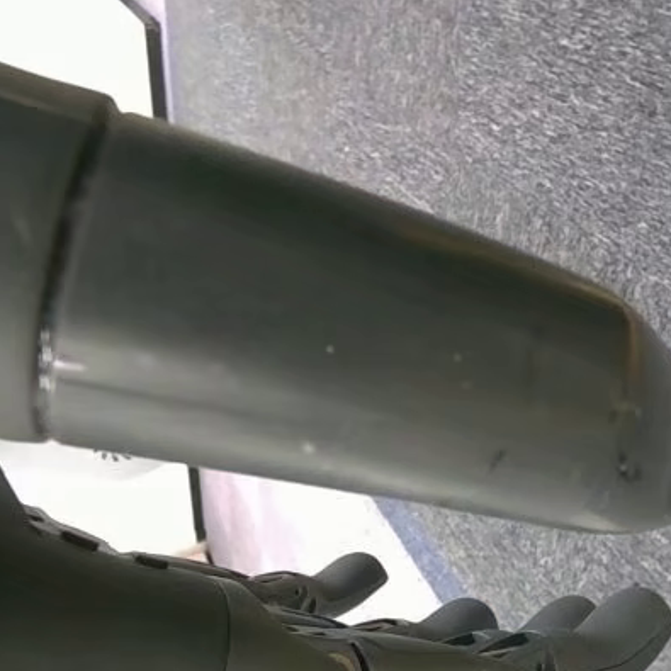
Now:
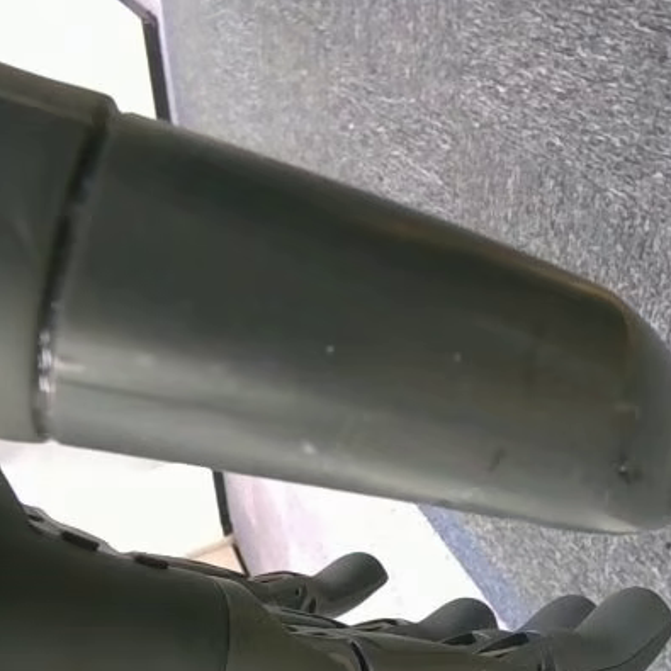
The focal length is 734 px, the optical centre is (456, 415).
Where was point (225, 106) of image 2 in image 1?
[223, 116]
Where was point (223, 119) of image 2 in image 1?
[220, 129]
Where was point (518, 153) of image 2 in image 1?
[509, 191]
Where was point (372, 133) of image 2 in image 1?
[367, 157]
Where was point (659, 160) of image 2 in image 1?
[644, 210]
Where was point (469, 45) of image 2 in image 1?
[466, 81]
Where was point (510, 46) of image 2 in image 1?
[506, 87]
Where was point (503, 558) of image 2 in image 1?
[474, 585]
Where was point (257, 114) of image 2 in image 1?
[254, 128]
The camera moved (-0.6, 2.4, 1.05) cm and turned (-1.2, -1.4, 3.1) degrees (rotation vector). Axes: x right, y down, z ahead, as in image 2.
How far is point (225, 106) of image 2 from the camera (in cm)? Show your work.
Same point in image 1: (223, 116)
Lens distortion: small
Without the rotation = (223, 116) rotated by (1.2, 1.4, -3.1) degrees = (224, 113)
Parallax in y = 113 - 106 = 7 px, too small to triangulate
Depth by eye ≈ 263.2 cm
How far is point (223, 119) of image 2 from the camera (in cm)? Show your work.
Same point in image 1: (220, 129)
Lens distortion: small
Without the rotation = (220, 129) rotated by (1.2, 1.4, -3.1) degrees = (222, 126)
Parallax in y = 126 - 119 = 7 px, too small to triangulate
Depth by eye ≈ 268.4 cm
